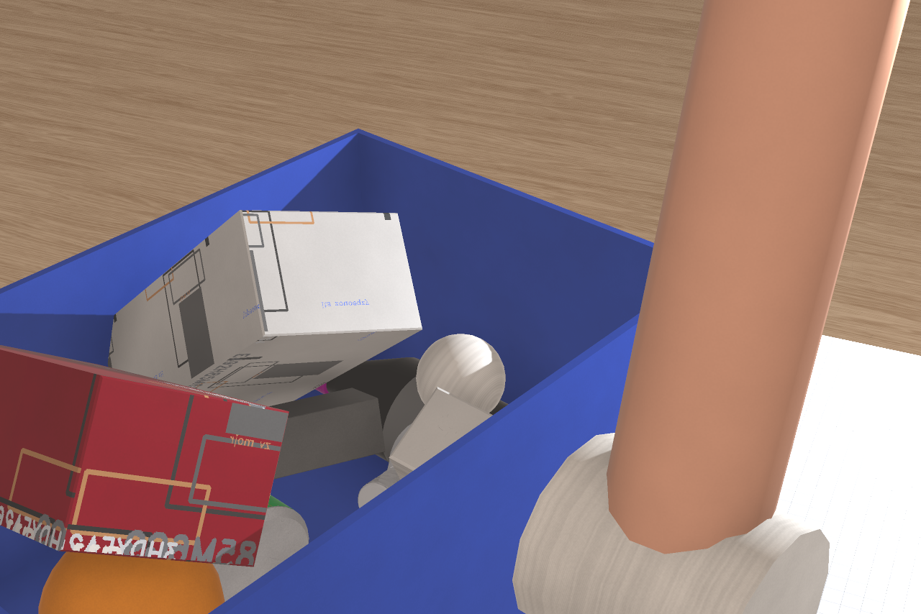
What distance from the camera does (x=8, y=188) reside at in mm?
2533

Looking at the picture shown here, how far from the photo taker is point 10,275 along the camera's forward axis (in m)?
2.261

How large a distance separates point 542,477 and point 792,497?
23.3 centimetres

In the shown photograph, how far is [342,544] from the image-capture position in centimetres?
52.5

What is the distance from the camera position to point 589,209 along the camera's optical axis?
2.440 meters

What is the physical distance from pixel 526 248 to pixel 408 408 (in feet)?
0.374

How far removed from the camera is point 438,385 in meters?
0.680

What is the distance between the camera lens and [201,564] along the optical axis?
0.616 meters

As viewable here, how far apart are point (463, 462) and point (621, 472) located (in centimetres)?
9.9

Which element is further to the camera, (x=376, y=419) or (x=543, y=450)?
(x=376, y=419)

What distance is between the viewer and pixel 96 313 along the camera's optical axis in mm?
724

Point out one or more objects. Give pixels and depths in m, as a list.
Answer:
- ball (463, 371): 0.678 m

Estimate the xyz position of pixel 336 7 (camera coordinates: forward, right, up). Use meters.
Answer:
(3.355, -0.309, 0.745)

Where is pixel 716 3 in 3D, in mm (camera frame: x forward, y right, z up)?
(428, 81, 96)

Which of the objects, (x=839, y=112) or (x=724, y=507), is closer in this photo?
(x=839, y=112)

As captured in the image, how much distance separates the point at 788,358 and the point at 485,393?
0.818 ft

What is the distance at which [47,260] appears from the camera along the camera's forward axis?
2.301 meters
